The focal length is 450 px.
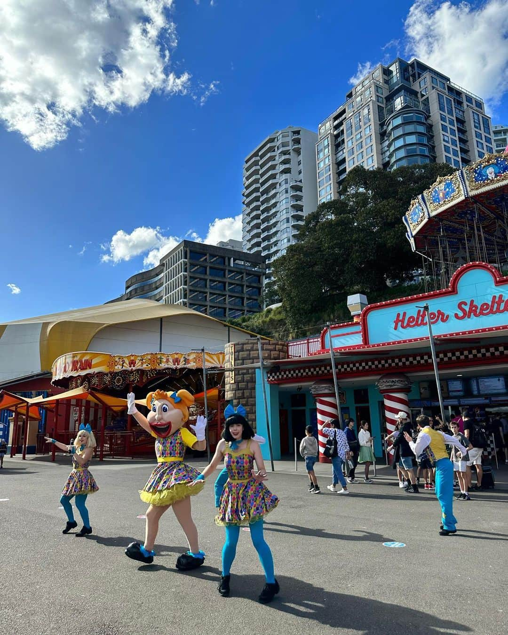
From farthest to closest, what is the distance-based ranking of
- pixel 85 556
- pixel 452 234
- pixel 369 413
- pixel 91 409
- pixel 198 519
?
1. pixel 91 409
2. pixel 452 234
3. pixel 369 413
4. pixel 198 519
5. pixel 85 556

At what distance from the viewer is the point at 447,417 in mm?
17484

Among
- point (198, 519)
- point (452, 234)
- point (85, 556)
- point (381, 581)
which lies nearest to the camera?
point (381, 581)

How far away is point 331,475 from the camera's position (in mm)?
14375

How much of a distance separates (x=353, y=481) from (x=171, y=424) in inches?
336

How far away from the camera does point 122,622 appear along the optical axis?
145 inches

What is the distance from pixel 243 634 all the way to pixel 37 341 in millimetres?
36986

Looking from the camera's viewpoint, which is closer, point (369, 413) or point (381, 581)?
point (381, 581)

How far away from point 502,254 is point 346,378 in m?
17.5

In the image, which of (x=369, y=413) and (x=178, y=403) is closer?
(x=178, y=403)

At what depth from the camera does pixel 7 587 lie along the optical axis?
452 cm

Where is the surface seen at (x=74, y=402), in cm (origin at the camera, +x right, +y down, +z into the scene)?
(-1200, 566, 3009)

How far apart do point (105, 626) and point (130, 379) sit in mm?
23340

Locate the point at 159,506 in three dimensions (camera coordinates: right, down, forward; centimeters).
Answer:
(-105, 210, 501)

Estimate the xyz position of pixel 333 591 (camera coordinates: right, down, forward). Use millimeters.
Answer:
(761, 2610, 4305)

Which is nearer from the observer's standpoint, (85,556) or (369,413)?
(85,556)

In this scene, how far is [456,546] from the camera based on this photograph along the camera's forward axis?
5797 mm

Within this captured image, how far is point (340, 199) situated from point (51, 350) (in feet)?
88.0

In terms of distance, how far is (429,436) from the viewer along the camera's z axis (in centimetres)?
666

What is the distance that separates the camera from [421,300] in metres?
15.7

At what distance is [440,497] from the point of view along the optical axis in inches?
253

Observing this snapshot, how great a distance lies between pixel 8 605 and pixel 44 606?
34 centimetres

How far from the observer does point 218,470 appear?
52.5 ft
